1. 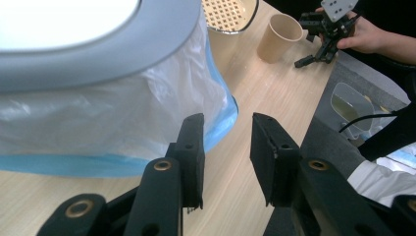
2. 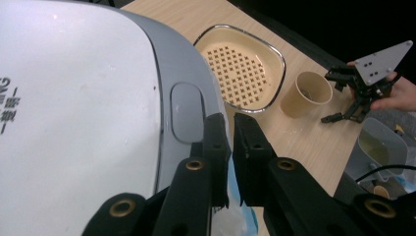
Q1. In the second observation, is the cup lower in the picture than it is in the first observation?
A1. yes

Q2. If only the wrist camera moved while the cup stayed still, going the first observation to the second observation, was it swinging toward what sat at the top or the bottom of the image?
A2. the top

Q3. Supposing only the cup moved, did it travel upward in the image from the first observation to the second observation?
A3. no

